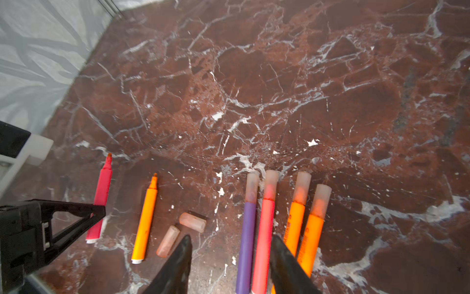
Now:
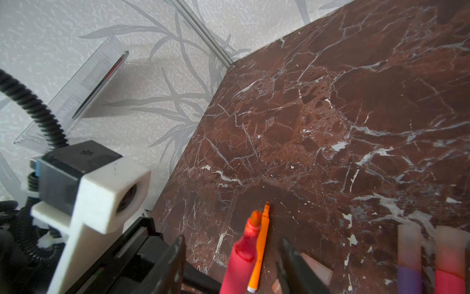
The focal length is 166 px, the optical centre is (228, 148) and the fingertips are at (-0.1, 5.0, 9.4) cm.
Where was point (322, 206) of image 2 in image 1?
[202, 170]
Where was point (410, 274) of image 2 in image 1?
[249, 206]
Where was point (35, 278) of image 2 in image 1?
out of view
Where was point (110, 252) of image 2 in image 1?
out of view
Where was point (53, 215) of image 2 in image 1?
out of view
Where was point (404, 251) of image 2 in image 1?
[248, 192]
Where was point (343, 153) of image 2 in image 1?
[220, 122]
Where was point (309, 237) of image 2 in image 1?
[190, 198]
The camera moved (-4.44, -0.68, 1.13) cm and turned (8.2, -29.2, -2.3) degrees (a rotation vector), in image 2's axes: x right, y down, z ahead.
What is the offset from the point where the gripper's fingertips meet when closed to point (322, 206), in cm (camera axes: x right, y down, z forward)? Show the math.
Match in image 1: (202, 170)
Lens distortion: small
Without the rotation = (202, 170) rotated by (-8.2, 29.2, 2.3) degrees = (289, 198)
Shift in x = 289 - 322 = -33 px
Pixels from centre = 289 - 228 = 61 px
Depth = (focal length * move right - pixels from centre * move ahead) / shift = (166 * (-4.44) - 61 * 1.13) / (-33) = (-737.04 - 68.93) / (-33) = -805.97 / (-33) = 24.4 cm
Right of the camera ~ 13.8 cm
Down from the camera ~ 8.1 cm
Offset = (right, down, depth) - fingertips = (13.8, 8.1, 24.4) - (-0.1, 5.0, 9.4) = (13.9, 3.1, 15.0) cm
Between the fingers? no
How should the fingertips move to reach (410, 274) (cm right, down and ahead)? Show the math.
Match in image 1: (249, 206)
Lens distortion: small
Without the rotation = (249, 206) rotated by (-8.2, 29.2, 2.3) degrees = (352, 256)
Shift in x = 352 - 410 = -58 px
Pixels from centre = 352 - 228 = 124 px
Depth = (focal length * move right - pixels from centre * move ahead) / shift = (166 * (-4.44) - 124 * 1.13) / (-58) = (-737.04 - 140.12) / (-58) = -877.16 / (-58) = 15.1 cm
Right of the camera ~ 16.7 cm
Down from the camera ~ 10.7 cm
Offset = (right, down, depth) - fingertips = (16.7, 10.7, 15.1) - (-0.1, 5.0, 9.4) = (16.8, 5.7, 5.7) cm
Between the fingers? no
